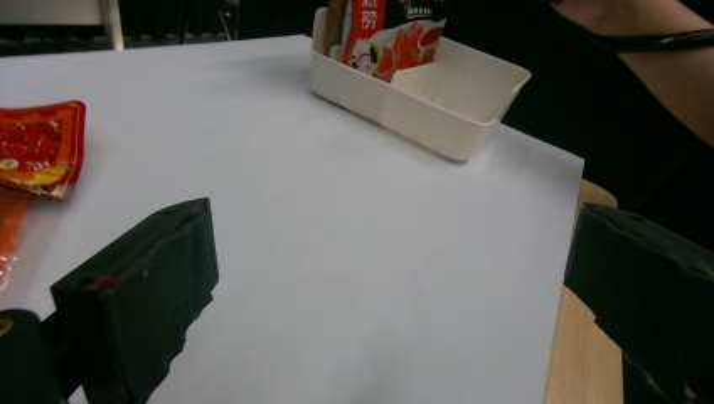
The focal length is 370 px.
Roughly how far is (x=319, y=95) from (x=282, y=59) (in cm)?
12.5

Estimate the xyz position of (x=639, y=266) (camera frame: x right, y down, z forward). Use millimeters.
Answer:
(54, 12, 69)

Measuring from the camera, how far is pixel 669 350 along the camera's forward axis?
0.208ft

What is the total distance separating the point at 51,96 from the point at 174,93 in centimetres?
9.5

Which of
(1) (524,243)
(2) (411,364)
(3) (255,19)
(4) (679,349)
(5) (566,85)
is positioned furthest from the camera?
(3) (255,19)

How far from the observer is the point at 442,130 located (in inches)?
14.72

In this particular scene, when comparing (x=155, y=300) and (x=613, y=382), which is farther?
(x=613, y=382)

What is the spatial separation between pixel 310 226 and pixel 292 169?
0.234 ft

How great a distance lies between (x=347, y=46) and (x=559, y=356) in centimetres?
34.9

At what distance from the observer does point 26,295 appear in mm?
166

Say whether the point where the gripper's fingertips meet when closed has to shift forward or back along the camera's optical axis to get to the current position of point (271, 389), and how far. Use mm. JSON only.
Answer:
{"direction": "forward", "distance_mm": 47}

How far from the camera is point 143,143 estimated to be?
0.920 feet

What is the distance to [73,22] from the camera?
56.01 inches

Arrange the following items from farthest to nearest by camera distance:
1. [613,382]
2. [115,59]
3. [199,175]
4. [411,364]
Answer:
[115,59]
[199,175]
[613,382]
[411,364]

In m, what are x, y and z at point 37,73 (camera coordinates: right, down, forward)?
(-0.284, -0.115, 0.323)

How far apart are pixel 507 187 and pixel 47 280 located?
370 mm

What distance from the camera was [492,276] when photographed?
0.259 meters

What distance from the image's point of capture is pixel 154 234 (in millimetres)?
69

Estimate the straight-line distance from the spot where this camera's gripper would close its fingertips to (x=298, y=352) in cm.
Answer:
9.9

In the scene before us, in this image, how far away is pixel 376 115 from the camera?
16.03 inches

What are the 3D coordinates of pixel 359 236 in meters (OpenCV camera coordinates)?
(0.002, 0.024, 0.258)

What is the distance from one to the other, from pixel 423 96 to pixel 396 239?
0.286 meters

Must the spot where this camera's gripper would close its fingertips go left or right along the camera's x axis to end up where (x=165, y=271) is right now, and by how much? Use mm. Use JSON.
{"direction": "left", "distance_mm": 45}

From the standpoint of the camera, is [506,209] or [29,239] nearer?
[29,239]

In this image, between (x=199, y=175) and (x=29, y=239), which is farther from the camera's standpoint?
(x=199, y=175)

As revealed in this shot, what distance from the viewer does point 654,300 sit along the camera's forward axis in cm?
6.6

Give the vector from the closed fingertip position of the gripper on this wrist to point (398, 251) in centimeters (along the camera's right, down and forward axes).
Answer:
(1.9, 2.7, 14.1)
